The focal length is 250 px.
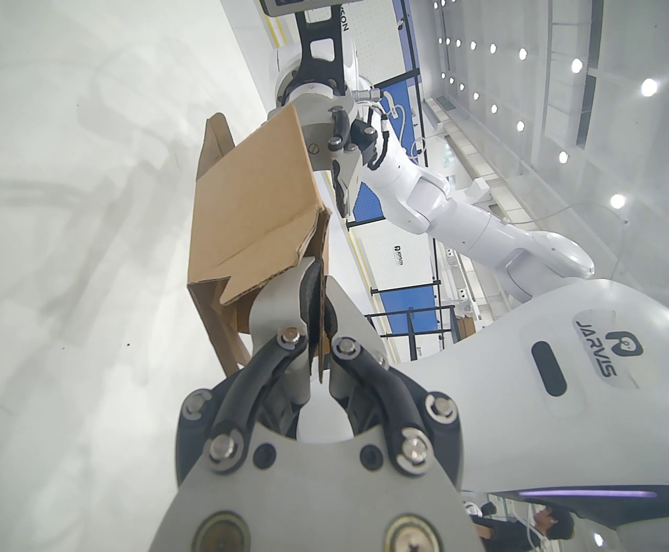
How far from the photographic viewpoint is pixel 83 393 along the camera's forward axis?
18.7 cm

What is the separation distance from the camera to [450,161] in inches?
219.50

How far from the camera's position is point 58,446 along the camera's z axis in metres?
0.163

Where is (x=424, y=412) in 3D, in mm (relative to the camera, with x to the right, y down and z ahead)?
(29, 37, 68)

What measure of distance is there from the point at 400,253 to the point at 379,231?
1.557ft

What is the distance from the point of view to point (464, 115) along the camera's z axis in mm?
5526

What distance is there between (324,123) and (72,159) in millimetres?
219

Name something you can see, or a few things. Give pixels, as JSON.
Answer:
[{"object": "carton", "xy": [250, 208]}]

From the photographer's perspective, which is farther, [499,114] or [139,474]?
[499,114]

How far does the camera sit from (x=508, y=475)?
0.282m

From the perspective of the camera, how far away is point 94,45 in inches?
8.59

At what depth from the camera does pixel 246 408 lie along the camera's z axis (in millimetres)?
66

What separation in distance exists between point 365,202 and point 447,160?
3.750 m

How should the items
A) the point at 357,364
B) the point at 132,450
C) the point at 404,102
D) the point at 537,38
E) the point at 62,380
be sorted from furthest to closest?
the point at 537,38 > the point at 404,102 > the point at 132,450 > the point at 62,380 > the point at 357,364

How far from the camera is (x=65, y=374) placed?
7.01 inches

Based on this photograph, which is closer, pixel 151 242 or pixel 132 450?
pixel 132 450

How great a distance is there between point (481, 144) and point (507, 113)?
2.872 ft

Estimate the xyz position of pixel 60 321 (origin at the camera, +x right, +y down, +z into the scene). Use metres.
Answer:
(-0.200, 0.032, 0.180)
